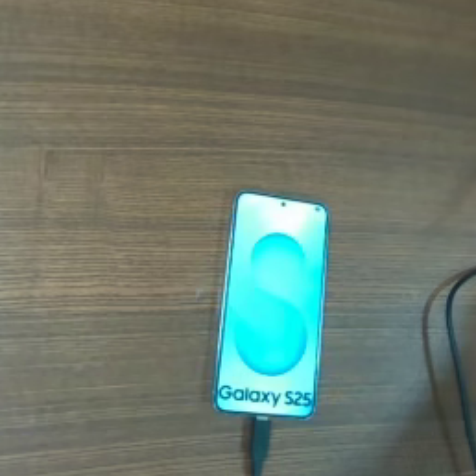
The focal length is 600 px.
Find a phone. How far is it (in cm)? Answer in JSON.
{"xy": [275, 266], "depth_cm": 41.0}
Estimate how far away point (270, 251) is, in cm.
41.1
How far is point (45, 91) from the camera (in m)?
0.399
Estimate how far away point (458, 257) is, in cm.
46.2
